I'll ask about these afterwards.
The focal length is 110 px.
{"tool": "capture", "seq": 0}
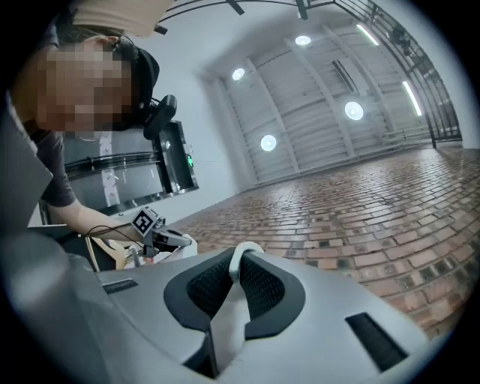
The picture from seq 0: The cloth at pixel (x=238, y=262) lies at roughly 0.10 m from the camera.
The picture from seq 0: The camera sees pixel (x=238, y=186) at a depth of 3.98 m.
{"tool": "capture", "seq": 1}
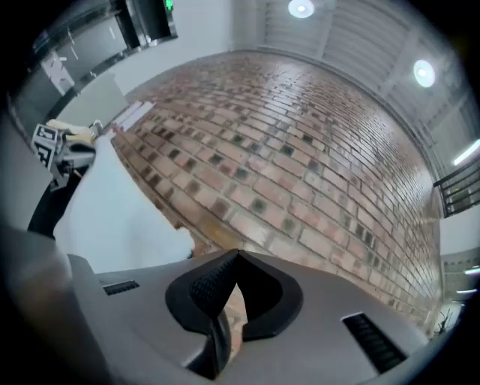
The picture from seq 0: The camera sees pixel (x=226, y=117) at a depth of 4.27 m.
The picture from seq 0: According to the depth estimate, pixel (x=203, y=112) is 3.36 m from the camera.
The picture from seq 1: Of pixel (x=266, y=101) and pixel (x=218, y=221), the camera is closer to pixel (x=218, y=221).
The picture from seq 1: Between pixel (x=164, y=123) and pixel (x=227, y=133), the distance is 0.37 m.
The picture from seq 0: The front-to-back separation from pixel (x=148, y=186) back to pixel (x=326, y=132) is 1.00 m.
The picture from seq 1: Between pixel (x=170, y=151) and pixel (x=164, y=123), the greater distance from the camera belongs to pixel (x=164, y=123).
